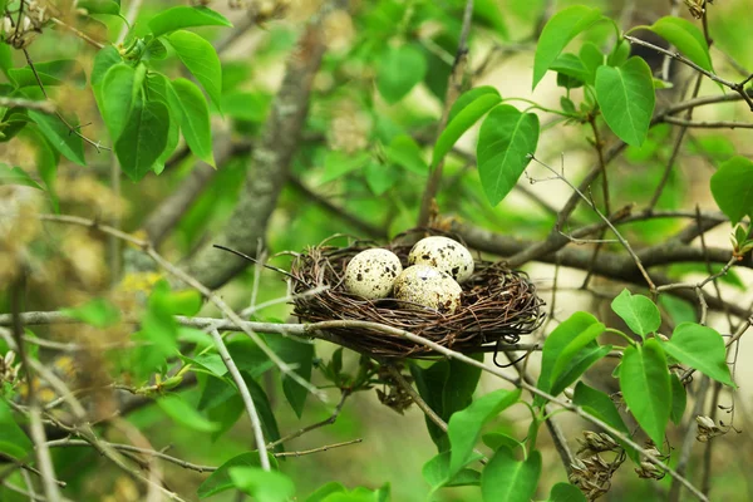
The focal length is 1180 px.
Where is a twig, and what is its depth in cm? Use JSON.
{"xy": [190, 283], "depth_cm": 43.8}
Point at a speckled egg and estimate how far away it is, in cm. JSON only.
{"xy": [428, 289], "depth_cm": 58.6}
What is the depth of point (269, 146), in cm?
78.0
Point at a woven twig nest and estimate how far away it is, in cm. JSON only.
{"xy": [456, 331], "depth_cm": 53.3}
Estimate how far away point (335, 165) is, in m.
0.694
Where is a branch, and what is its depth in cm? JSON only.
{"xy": [606, 259], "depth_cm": 69.9}
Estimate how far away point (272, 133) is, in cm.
78.1
